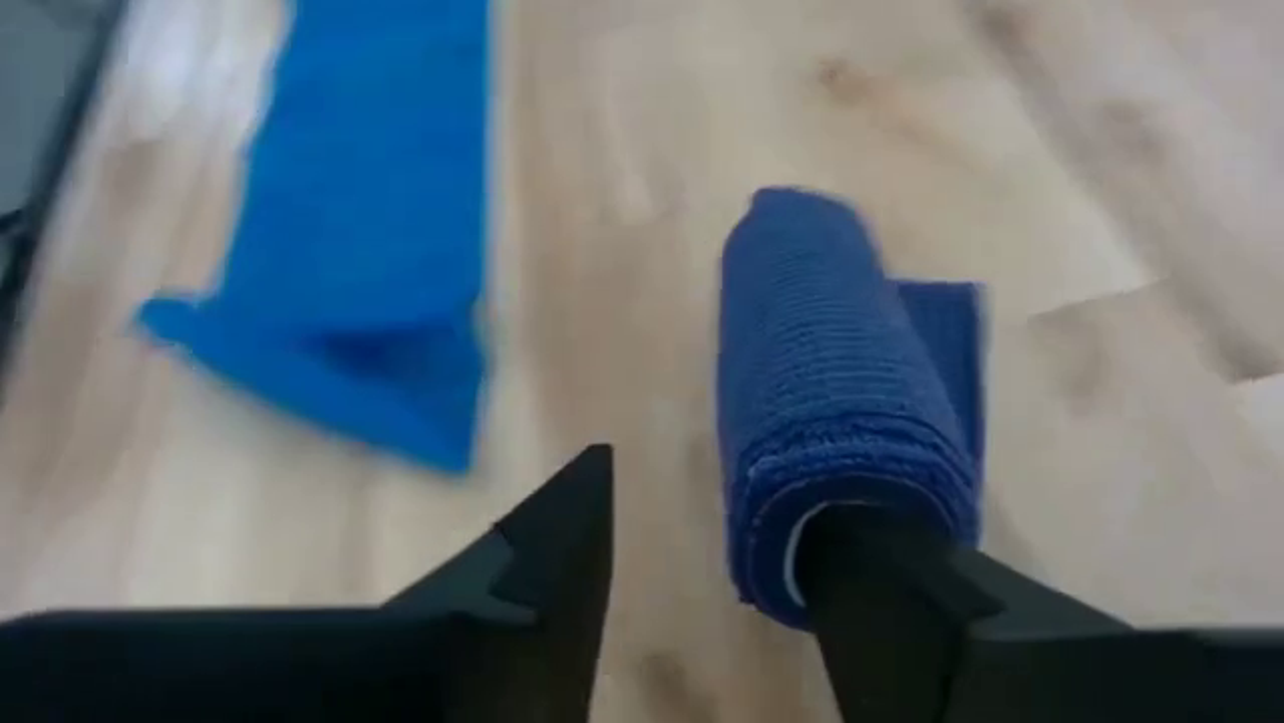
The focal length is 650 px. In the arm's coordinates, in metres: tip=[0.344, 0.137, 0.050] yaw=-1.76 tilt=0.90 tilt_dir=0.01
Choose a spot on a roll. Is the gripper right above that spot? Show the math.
Roll: pixel (833, 372)
Going straight down, the gripper lands at: (742, 551)
Error right in the picture ≈ 0.021 m
Error up in the picture ≈ 0.006 m
Picture right, in the arm's axes = (cos(yaw), sin(yaw)) = (cos(-1.76), sin(-1.76)) = (-0.188, -0.982)
Picture up, in the arm's axes = (-sin(yaw), cos(yaw)) = (0.982, -0.188)
Move = error right * picture right + error up * picture up = 0.021 * (-0.188, -0.982) + 0.006 * (0.982, -0.188) = (0.002, -0.022) m
Target = tip + move = (0.344, 0.137) + (0.002, -0.022) = (0.346, 0.115) m
Length of the move = sqrt(0.002^2 + (-0.022)^2) = 0.022 m
Lined up (within 0.02 m)? 0.022 >= 0.02, so no
